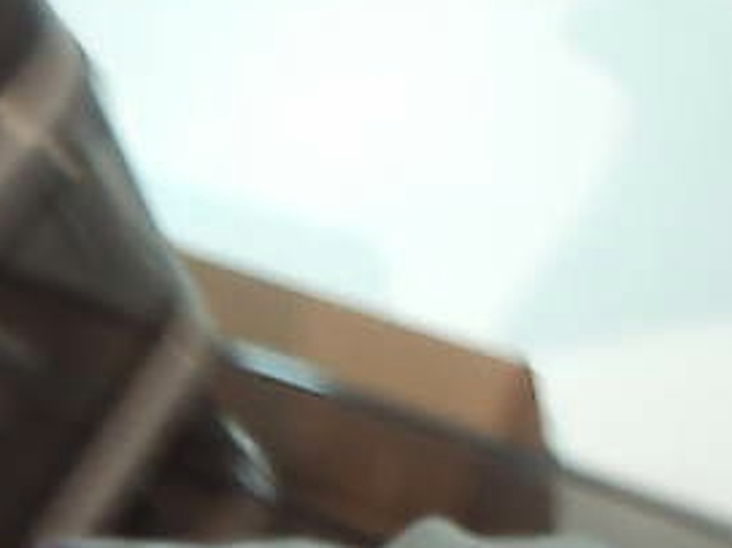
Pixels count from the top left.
[request] Tell me the distance from the viewpoint to the spot at <276, 225>.
[reply] 39.7 cm.
[request] Tell me the distance from the viewpoint to the spot at <279, 139>.
[reply] 42.1 cm.
[request] Tell me the distance from the viewpoint to the spot at <103, 44>.
[reply] 46.8 cm.
[request] Tell me the distance from the viewpoint to the spot at <382, 136>.
[reply] 41.4 cm.
[request] Tell me the distance from the viewpoint to the spot at <374, 217>.
[reply] 39.1 cm.
